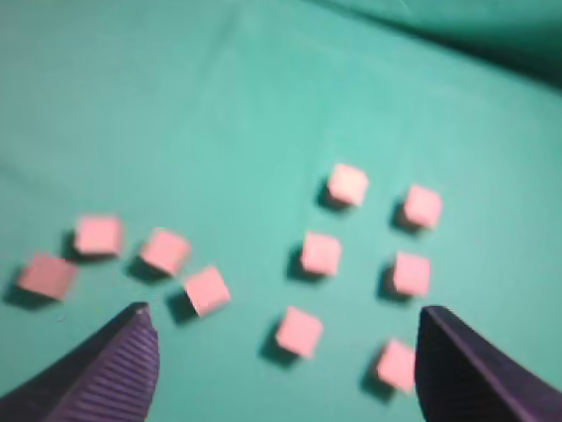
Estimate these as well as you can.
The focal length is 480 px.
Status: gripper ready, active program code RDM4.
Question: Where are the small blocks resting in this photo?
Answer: The blocks are resting on a flat green surface.

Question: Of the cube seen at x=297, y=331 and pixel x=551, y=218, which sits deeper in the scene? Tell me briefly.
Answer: Pixel x=551, y=218, by depth.

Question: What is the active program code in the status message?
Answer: RDM4

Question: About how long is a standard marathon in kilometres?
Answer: about 42.2 kilometres

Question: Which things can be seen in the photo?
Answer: pink cubes, green surface, two dark gripper fingers

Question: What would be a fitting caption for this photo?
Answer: Pinkish-red cubes lie scattered across a green surface in front of two dark gripper fingers.

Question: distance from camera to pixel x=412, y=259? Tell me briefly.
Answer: Looks like 44.5 cm.

